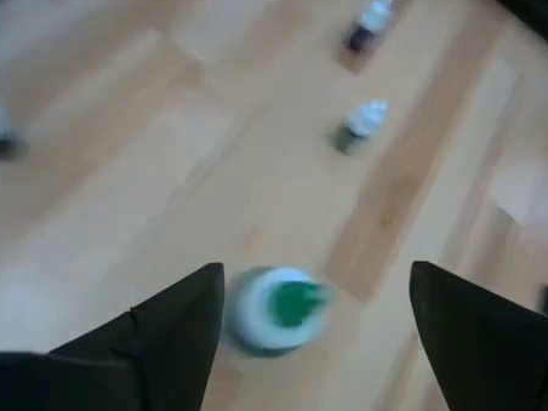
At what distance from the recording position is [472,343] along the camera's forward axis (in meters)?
0.075

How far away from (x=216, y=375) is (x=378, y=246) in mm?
132

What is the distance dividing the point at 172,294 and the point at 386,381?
196 millimetres

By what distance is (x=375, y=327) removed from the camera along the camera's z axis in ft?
0.801

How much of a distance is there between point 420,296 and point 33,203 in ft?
0.665

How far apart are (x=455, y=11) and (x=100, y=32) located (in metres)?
0.322

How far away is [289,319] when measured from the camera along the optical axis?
0.428 ft

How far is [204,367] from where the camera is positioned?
0.290 feet

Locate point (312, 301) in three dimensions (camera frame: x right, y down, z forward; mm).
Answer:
(13, 32, 130)

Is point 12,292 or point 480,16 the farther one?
point 480,16

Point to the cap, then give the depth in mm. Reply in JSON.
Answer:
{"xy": [277, 309], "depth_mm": 132}

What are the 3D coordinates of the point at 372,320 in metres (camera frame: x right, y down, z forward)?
(0.063, 0.073, 0.246)

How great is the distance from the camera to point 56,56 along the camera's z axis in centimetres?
24.4

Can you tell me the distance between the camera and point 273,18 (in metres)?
0.306

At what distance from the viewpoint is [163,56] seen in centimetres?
26.7

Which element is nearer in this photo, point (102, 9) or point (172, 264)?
point (172, 264)

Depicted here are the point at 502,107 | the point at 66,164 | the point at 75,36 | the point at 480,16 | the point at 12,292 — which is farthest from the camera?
the point at 480,16

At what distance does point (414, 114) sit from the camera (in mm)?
316
